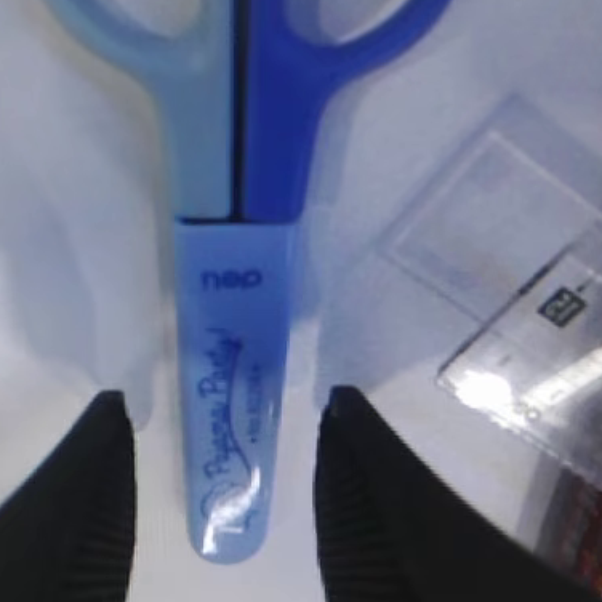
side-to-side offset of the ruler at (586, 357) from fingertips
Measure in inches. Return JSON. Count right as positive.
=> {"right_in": 2.0}
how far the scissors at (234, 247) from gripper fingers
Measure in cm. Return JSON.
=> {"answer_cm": 2.8}
